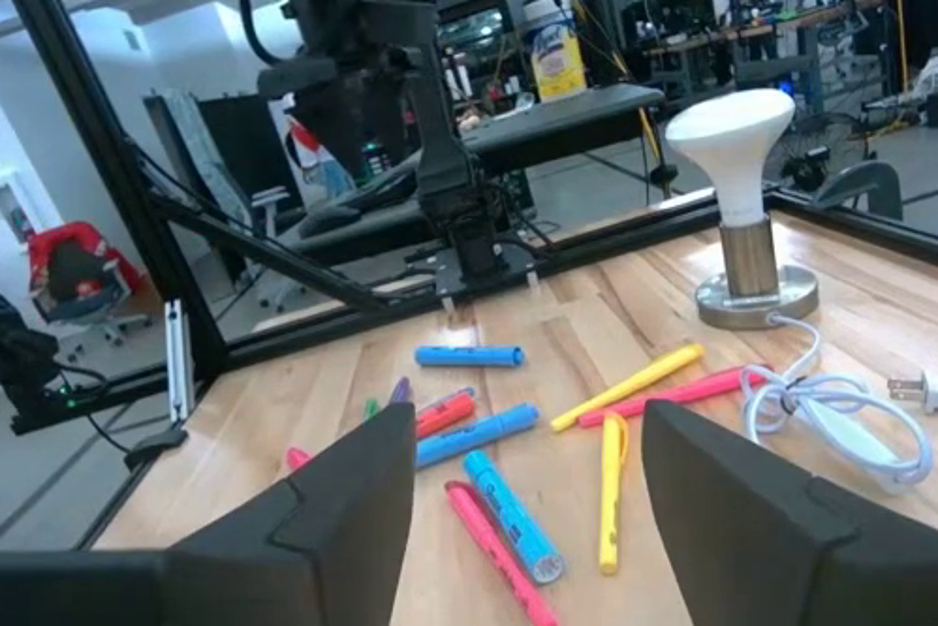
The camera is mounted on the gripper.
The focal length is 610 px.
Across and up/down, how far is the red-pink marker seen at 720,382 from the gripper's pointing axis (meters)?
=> 0.159 metres right / 0.132 metres down
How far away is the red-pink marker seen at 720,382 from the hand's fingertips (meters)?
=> 0.351 metres
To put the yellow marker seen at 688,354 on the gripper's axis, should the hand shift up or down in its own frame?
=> down
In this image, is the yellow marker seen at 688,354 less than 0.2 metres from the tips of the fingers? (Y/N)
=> N
